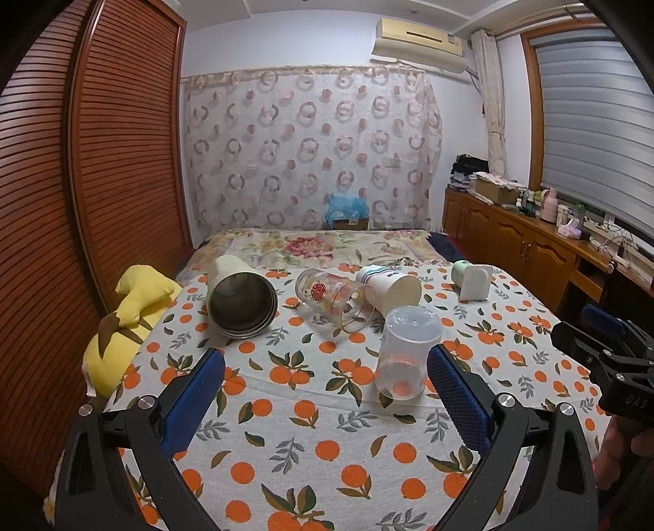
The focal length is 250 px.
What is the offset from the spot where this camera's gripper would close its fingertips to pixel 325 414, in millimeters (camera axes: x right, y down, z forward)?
(-1, 96, 85)

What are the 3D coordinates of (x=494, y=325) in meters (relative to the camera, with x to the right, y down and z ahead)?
(0.259, 0.073, 0.320)

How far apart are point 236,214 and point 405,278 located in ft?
7.001

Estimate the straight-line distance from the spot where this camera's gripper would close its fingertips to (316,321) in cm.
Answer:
22.0

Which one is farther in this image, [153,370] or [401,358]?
[153,370]

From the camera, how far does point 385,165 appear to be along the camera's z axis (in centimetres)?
203.4

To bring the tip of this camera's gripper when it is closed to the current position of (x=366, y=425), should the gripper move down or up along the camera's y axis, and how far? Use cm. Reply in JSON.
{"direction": "down", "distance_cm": 10.2}

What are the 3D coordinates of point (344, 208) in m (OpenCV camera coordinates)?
(0.153, -0.611, 2.135)

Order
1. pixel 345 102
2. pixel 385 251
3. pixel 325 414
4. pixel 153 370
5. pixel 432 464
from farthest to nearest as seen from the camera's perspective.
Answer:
pixel 345 102 > pixel 385 251 > pixel 153 370 > pixel 325 414 > pixel 432 464

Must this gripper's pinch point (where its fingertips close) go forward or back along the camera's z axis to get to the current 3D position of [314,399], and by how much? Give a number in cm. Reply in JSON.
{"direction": "forward", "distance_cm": 10.1}

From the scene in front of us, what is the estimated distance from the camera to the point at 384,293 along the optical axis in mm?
315

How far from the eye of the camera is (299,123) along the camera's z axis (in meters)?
1.834

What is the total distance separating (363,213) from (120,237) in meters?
1.827

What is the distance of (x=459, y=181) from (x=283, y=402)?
240.0cm

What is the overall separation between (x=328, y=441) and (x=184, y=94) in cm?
260.8

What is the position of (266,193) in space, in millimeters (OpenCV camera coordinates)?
(-534, -748, 2088)

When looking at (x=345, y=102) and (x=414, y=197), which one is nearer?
(x=345, y=102)

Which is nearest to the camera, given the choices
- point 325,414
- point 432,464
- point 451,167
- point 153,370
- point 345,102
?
point 432,464

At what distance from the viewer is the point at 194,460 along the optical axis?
6.14 inches

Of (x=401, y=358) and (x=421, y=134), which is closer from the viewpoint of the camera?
(x=401, y=358)

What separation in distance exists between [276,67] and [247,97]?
1.214 feet

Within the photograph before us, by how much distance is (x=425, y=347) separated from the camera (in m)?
0.195

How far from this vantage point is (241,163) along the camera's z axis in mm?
1944

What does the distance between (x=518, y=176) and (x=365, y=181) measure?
140.9cm

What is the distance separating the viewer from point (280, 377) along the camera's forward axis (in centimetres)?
25.7

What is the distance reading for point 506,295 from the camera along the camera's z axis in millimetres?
395

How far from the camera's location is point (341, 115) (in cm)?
182.4
